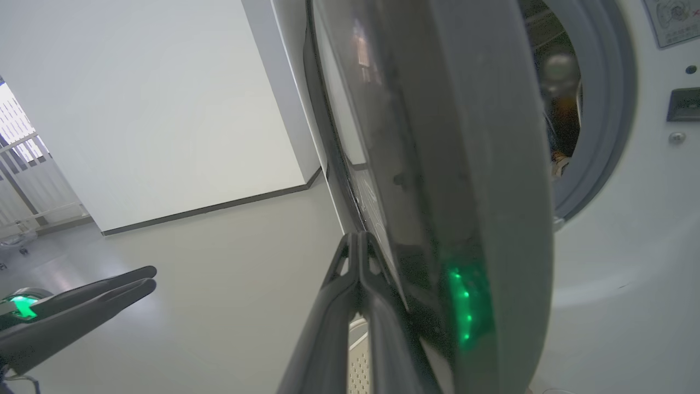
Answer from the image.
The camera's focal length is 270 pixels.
### Give the depth of point (212,375) relative to the camera. Measure in centimeters.
approximately 60.7 centimetres

### Who is nearer to the camera, point (637,299) or point (252,185)?
point (637,299)

### What distance is there between point (252,185) and point (637,299)? Measure in centimeters.
approximately 157.0 centimetres

